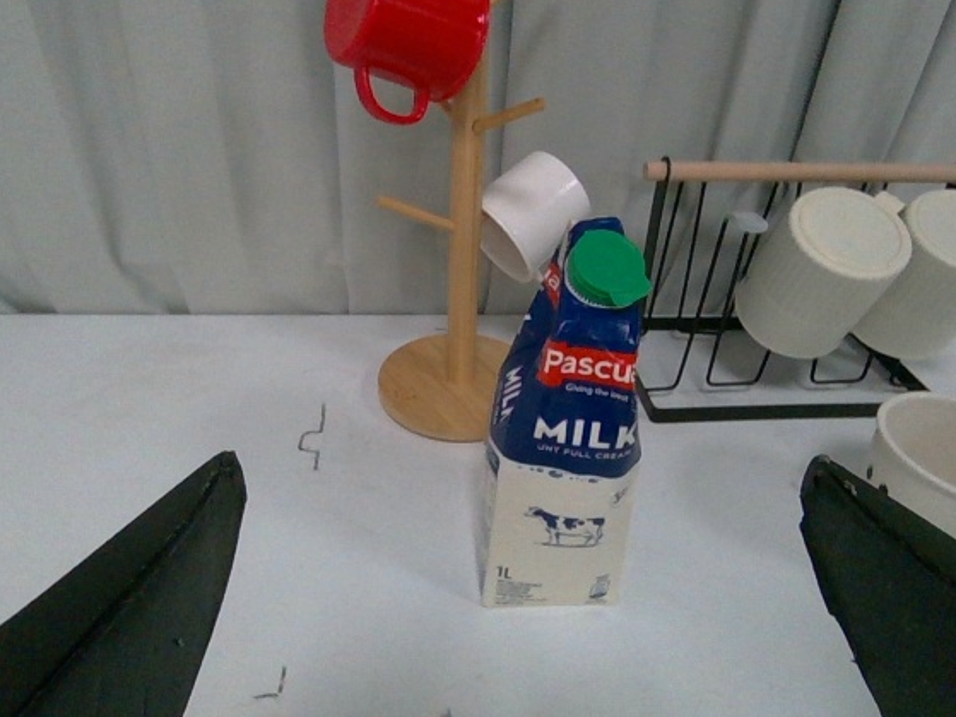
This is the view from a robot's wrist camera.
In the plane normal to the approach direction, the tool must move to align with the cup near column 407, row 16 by 3 cm to the left and 3 cm up.
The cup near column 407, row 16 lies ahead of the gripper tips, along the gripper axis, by 30 cm.
